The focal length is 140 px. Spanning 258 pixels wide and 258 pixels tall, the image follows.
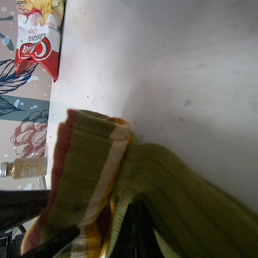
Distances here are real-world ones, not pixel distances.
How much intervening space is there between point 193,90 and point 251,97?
24 millimetres

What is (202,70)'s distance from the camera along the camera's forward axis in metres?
0.066

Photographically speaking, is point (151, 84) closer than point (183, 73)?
No

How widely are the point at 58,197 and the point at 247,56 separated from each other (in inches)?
4.11

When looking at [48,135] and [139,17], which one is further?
[48,135]

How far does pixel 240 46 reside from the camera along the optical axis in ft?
0.176

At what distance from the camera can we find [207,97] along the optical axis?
0.064m

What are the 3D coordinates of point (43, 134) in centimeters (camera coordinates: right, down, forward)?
(-35.3, 2.3, 62.1)

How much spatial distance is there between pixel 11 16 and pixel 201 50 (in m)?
0.678

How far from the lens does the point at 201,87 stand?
0.066m

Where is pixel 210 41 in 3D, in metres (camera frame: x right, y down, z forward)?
(0.037, -0.037, 0.063)

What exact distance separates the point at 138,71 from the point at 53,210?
0.323 ft

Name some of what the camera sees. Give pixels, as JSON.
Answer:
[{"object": "olive fabric", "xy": [187, 189]}, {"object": "folded striped cuff", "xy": [87, 161]}]

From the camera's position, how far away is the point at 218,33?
0.199 feet

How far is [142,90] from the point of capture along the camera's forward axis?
10.3 cm

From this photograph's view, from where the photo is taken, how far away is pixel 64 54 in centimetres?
36.5

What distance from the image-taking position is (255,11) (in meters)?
0.051

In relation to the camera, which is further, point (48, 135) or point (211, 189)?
point (48, 135)
